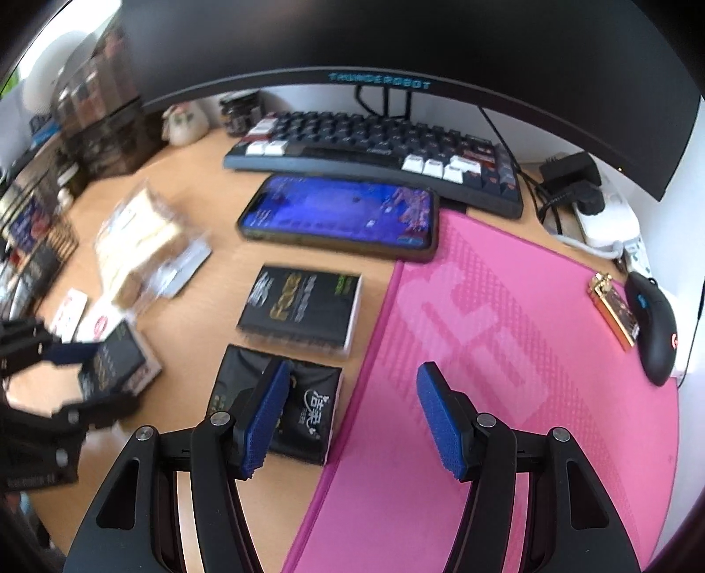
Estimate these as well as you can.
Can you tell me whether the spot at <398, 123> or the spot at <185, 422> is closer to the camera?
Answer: The nearer one is the spot at <185, 422>.
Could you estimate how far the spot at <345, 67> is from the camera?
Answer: I'd say 15 cm.
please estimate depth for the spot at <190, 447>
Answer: 6 cm from the camera.
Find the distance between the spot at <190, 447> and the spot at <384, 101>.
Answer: They're about 34 cm apart.
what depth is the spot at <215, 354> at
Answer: I'd estimate 15 cm.
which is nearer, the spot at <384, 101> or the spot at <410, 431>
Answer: The spot at <410, 431>, it seems.
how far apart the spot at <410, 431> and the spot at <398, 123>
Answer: About 29 cm apart.
